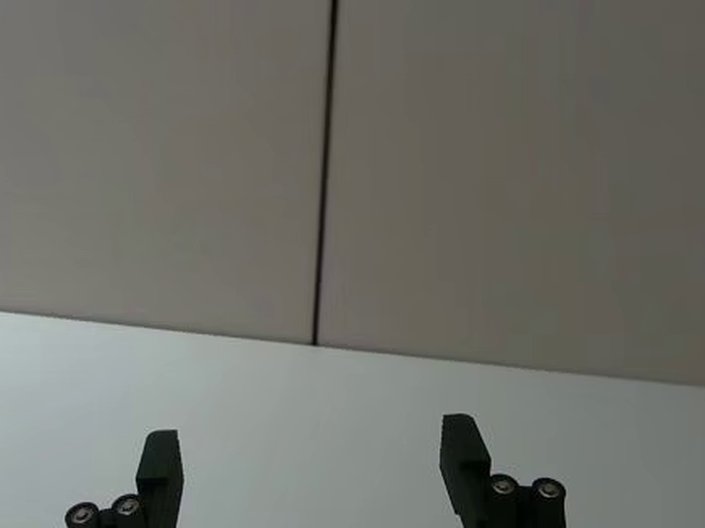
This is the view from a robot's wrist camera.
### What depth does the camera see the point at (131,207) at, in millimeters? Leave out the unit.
387

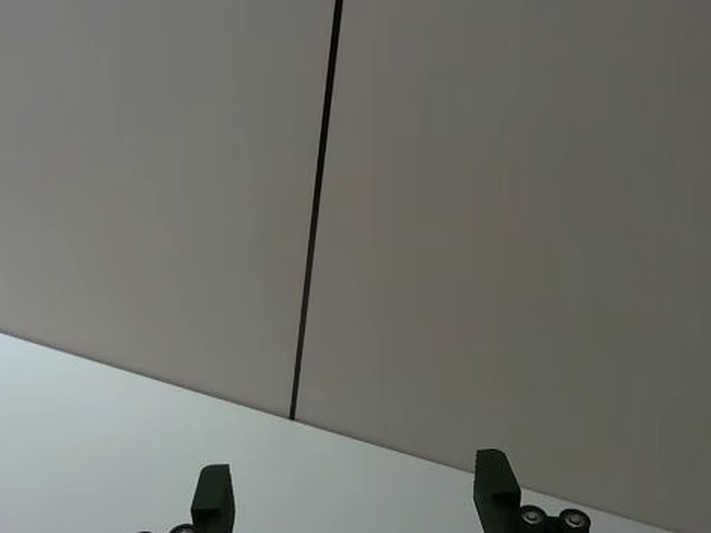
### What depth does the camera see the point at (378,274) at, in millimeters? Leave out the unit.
394

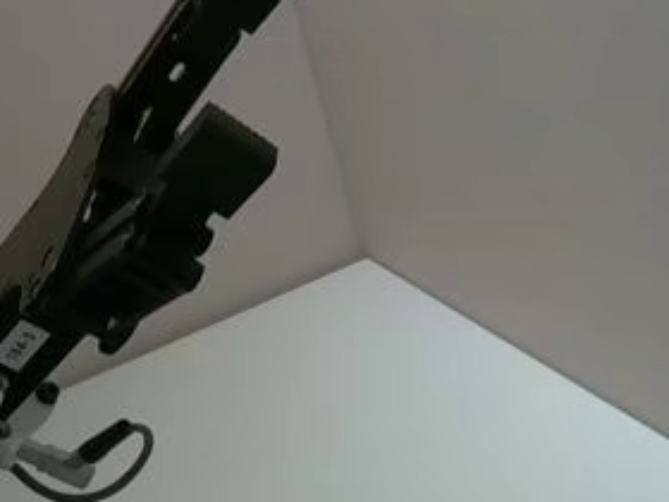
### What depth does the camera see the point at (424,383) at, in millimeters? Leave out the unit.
737

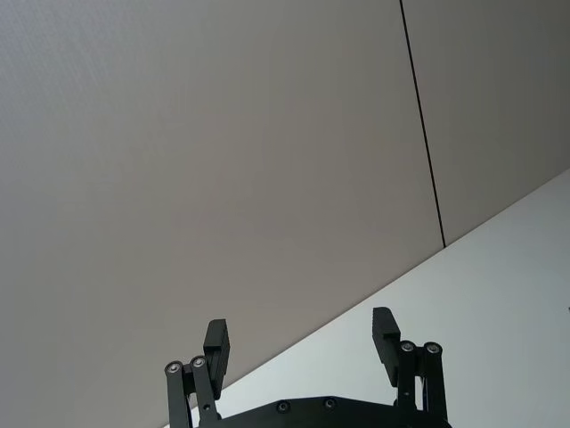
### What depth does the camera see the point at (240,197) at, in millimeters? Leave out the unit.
366

